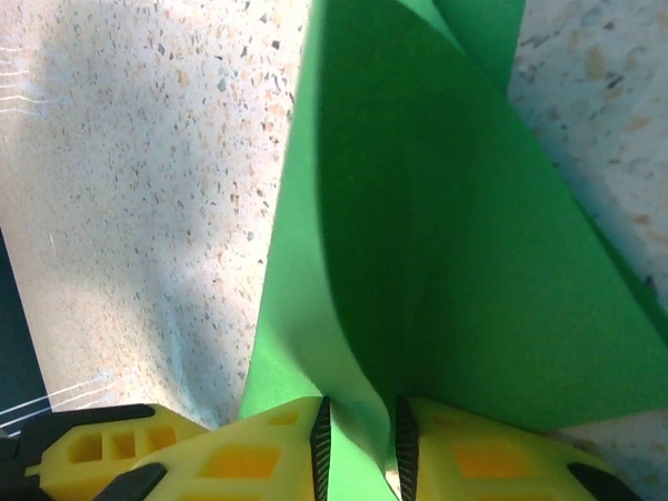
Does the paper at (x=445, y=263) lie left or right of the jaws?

right

